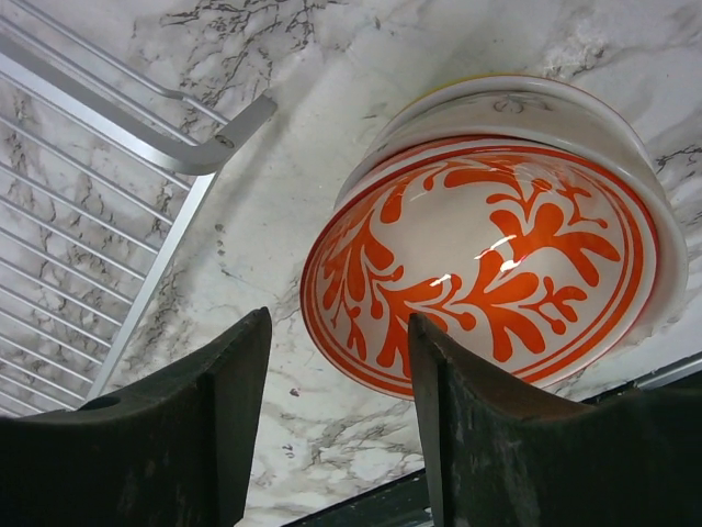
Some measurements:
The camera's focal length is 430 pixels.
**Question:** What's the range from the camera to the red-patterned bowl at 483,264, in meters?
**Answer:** Around 0.185 m

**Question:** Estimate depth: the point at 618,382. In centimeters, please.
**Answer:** Around 30.6 cm

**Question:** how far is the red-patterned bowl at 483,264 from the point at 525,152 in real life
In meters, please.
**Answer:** Around 0.079 m

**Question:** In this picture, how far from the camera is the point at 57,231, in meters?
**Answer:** Around 0.289 m

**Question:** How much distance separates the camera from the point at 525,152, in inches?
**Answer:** Around 4.4 in

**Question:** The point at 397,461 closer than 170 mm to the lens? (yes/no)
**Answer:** No

